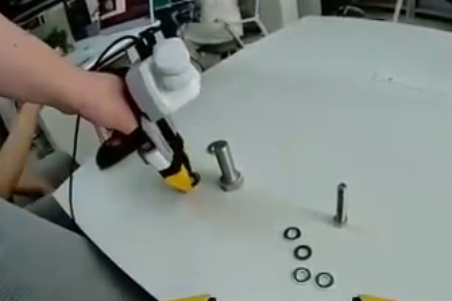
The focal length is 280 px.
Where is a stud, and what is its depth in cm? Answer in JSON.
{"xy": [224, 165], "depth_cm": 36.9}
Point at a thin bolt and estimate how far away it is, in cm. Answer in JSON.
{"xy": [340, 204], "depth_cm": 29.9}
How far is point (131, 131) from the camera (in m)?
0.30
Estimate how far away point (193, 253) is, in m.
0.32
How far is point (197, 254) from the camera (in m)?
0.32
